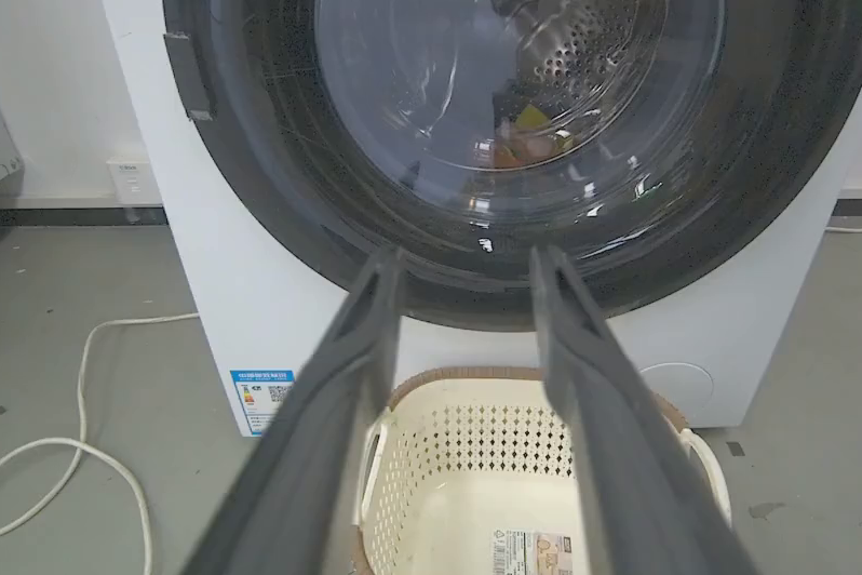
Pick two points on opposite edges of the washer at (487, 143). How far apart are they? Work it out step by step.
Real span ≈ 59.8 cm
Edge pixels: (147, 143), (857, 143)
Span in pixels = 857 − 147 = 710 px
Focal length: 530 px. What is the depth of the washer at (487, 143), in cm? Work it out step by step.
Distance from the camera = focal length × real span / span in pixels = 530 × 59.8 / 710 = 44.6 cm
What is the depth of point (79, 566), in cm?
53.4
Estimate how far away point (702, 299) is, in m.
0.532
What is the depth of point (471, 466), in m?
0.613
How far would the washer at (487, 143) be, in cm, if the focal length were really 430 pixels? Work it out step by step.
Distance from the camera = focal length × real span / span in pixels = 430 × 59.8 / 710 = 36.2 cm
